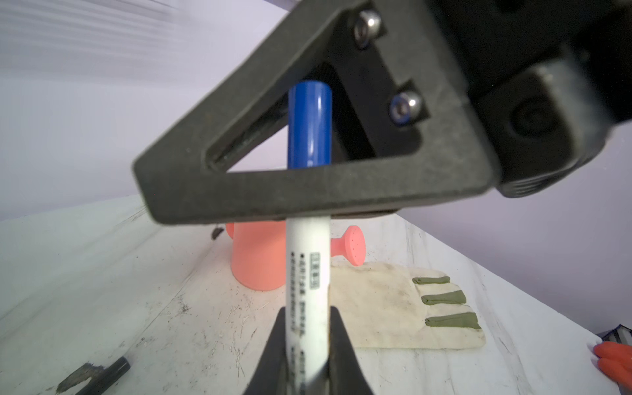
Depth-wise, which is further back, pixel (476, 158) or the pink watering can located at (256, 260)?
the pink watering can located at (256, 260)

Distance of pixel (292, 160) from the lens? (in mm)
63 mm

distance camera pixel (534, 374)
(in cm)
29.3 cm

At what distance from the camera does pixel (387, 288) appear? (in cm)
34.6 cm

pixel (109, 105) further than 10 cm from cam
yes

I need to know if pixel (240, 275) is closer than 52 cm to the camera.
yes

